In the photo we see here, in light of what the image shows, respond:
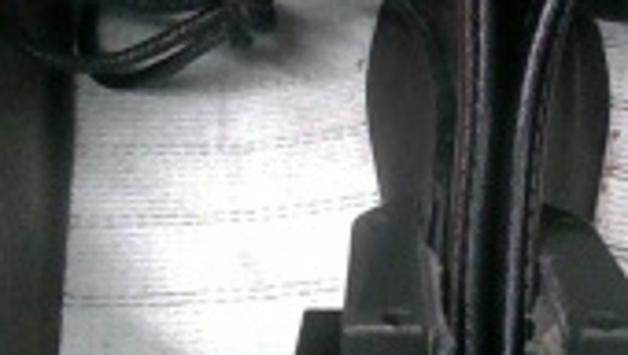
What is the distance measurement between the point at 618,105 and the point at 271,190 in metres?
0.077

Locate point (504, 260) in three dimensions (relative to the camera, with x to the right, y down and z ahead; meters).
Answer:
(0.021, 0.009, 0.086)

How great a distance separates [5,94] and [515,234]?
96 mm

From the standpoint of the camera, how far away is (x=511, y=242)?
86 mm

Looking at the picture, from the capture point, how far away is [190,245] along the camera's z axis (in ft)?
0.589

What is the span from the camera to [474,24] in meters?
0.092

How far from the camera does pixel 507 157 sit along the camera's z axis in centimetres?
8.9

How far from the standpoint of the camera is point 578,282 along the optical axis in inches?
3.21

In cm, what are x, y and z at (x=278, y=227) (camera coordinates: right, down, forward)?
(-0.7, 1.1, 17.9)

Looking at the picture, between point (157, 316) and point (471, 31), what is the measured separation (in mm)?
107

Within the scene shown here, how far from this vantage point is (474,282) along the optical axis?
8.5cm

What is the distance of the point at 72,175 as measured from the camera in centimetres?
18.0

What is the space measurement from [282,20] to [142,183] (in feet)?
0.160

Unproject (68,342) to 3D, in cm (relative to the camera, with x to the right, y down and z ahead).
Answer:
(-5.1, 3.5, 17.1)

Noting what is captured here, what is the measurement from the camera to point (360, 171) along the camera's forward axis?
17.6 cm

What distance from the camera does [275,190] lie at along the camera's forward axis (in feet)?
0.594
